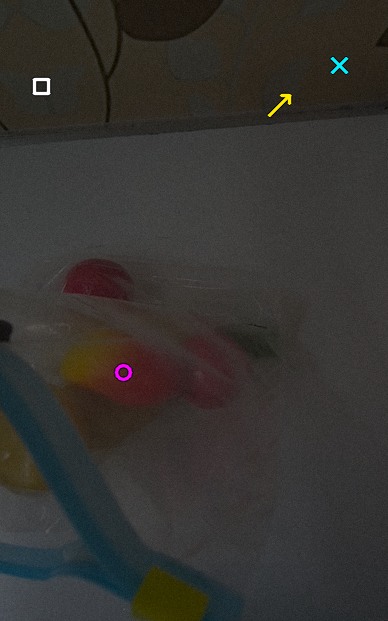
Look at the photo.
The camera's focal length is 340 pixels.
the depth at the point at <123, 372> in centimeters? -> approximately 22.1 centimetres
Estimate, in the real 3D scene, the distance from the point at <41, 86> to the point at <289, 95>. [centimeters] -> approximately 30.5 centimetres
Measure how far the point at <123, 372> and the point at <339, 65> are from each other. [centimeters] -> approximately 48.8 centimetres
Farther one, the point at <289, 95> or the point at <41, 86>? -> the point at <289, 95>
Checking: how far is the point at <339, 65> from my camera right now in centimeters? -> approximately 47.3 centimetres
